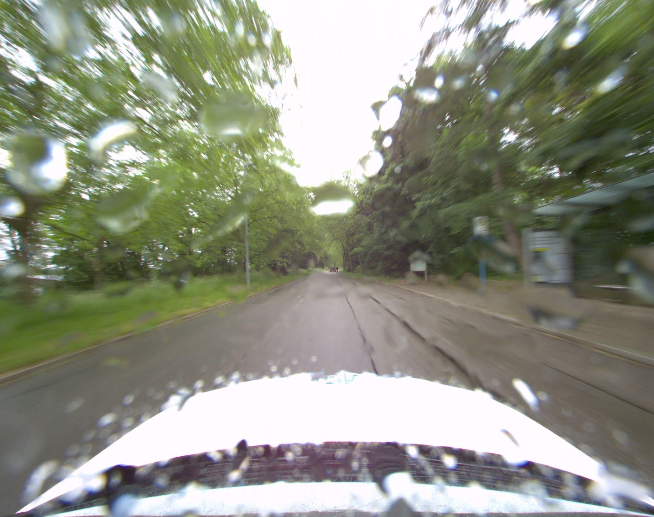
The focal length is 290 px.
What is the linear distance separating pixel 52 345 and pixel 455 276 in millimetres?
17769

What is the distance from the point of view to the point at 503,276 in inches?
512

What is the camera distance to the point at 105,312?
885cm

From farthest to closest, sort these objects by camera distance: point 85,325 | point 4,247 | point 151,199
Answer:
point 4,247, point 151,199, point 85,325

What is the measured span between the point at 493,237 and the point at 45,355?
591 inches

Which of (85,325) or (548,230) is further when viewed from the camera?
(548,230)

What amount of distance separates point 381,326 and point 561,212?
7318 millimetres

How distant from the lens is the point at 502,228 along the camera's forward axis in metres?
12.9

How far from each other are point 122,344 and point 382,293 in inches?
483

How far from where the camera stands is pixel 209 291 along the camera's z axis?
712 inches

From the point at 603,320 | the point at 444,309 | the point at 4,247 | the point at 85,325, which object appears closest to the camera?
the point at 603,320

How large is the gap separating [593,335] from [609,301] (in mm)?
4555

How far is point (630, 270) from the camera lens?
8590 mm

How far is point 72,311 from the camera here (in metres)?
9.10

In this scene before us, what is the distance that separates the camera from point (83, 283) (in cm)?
3014

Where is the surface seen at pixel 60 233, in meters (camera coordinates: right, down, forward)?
(-14.38, -1.30, 15.81)

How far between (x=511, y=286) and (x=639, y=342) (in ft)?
24.9

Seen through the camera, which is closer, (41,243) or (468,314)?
(468,314)

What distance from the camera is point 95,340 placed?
636 centimetres

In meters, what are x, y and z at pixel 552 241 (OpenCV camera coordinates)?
(7.56, -0.56, 9.55)

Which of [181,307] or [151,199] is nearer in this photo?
[181,307]

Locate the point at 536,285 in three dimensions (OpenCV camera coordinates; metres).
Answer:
(7.02, 0.91, 9.48)

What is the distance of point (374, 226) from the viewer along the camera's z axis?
26064mm
